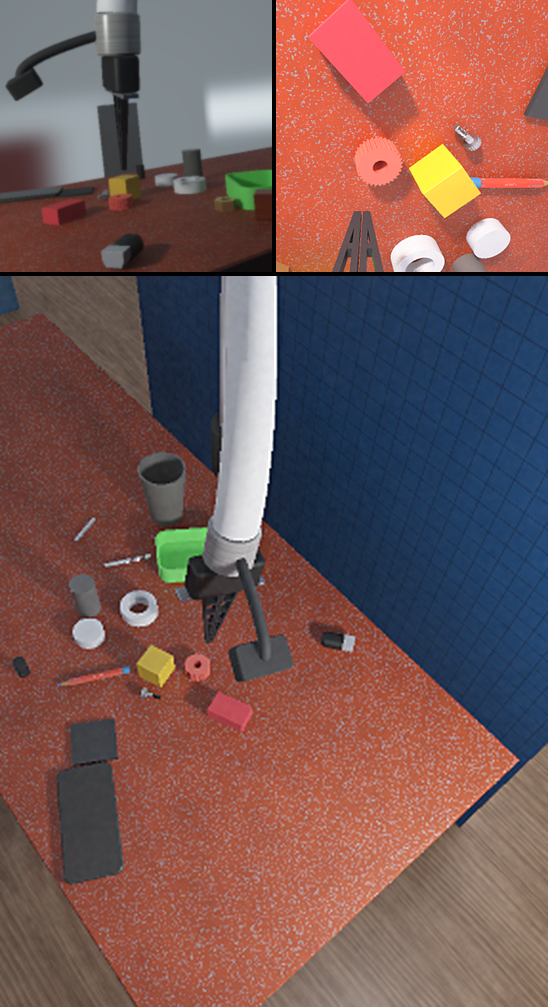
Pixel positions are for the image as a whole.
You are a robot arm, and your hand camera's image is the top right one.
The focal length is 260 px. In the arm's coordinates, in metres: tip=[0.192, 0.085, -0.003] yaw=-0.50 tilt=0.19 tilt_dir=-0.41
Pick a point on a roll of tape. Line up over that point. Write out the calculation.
Roll of tape: at (416, 251)
Spot straight below the gripper: (352, 163)
Gap right in the image: about 0.056 m
Gap up in the image: about -0.099 m
Image right, in the arm's axes = (cos(yaw), sin(yaw)) = (cos(-0.50), sin(-0.50)) = (0.878, -0.479)
Image up, in the arm's axes = (-sin(yaw), cos(yaw)) = (0.479, 0.878)
Move = gap right * image right + gap up * image up = 0.056 * (0.878, -0.479) + (-0.099) * (0.479, 0.878) = (0.002, -0.114) m
Goal = tip + move = (0.192, 0.085) + (0.002, -0.114) = (0.194, -0.029) m
Distance to move = sqrt(0.002^2 + (-0.114)^2) = 0.114 m
Lined up before moving (within 0.02 m)? 0.114 >= 0.02, so no
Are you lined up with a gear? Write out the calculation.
Gear: at (380, 168)
Spot straight below the gripper: (352, 163)
Gap right in the image: about 0.021 m
Gap up in the image: about -0.001 m
Image right, in the arm's axes = (cos(yaw), sin(yaw)) = (cos(-0.50), sin(-0.50)) = (0.878, -0.479)
Image up, in the arm's axes = (-sin(yaw), cos(yaw)) = (0.479, 0.878)
Move = gap right * image right + gap up * image up = 0.021 * (0.878, -0.479) + (-0.001) * (0.479, 0.878) = (0.018, -0.011) m
Goal = tip + move = (0.192, 0.085) + (0.018, -0.011) = (0.210, 0.074) m
Distance to move = sqrt(0.018^2 + (-0.011)^2) = 0.021 m
Lined up (within 0.02 m)? 0.021 >= 0.02, so no
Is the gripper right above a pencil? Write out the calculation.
Pencil: at (509, 183)
Spot straight below the gripper: (352, 163)
Gap right in the image: about 0.150 m
Gap up in the image: about -0.037 m
Image right, in the arm's axes = (cos(yaw), sin(yaw)) = (cos(-0.50), sin(-0.50)) = (0.878, -0.479)
Image up, in the arm's axes = (-sin(yaw), cos(yaw)) = (0.479, 0.878)
Move = gap right * image right + gap up * image up = 0.150 * (0.878, -0.479) + (-0.037) * (0.479, 0.878) = (0.114, -0.104) m
Goal = tip + move = (0.192, 0.085) + (0.114, -0.104) = (0.306, -0.019) m
Distance to move = sqrt(0.114^2 + (-0.104)^2) = 0.154 m
Lined up (within 0.02 m)? 0.154 >= 0.02, so no
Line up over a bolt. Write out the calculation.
Bolt: at (468, 140)
Spot straight below the gripper: (352, 163)
Gap right in the image: about 0.098 m
Gap up in the image: about 0.016 m
Image right, in the arm's axes = (cos(yaw), sin(yaw)) = (cos(-0.50), sin(-0.50)) = (0.878, -0.479)
Image up, in the arm's axes = (-sin(yaw), cos(yaw)) = (0.479, 0.878)
Move = gap right * image right + gap up * image up = 0.098 * (0.878, -0.479) + 0.016 * (0.479, 0.878) = (0.094, -0.033) m
Goal = tip + move = (0.192, 0.085) + (0.094, -0.033) = (0.286, 0.052) m
Distance to move = sqrt(0.094^2 + (-0.033)^2) = 0.100 m
Lined up before moving (within 0.02 m)? 0.100 >= 0.02, so no
